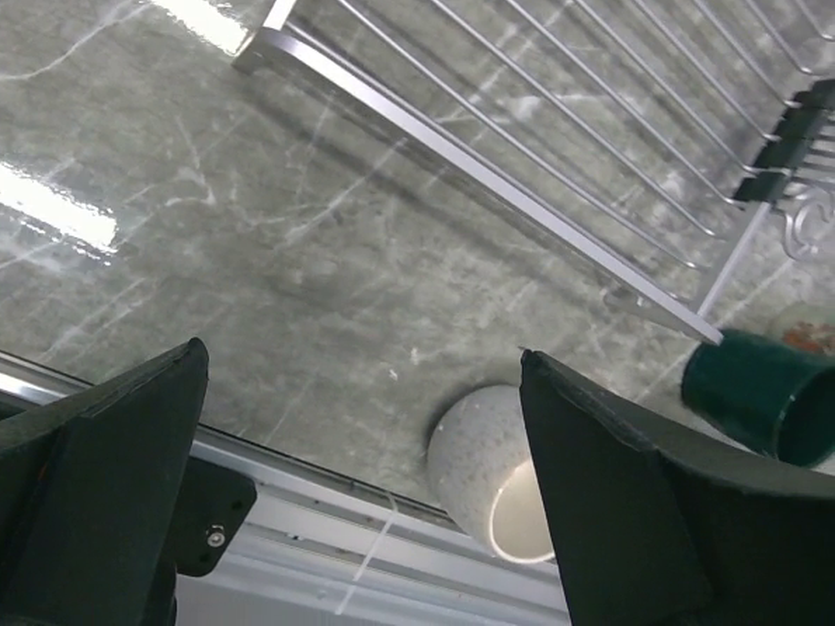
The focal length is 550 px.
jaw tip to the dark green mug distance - 374 mm
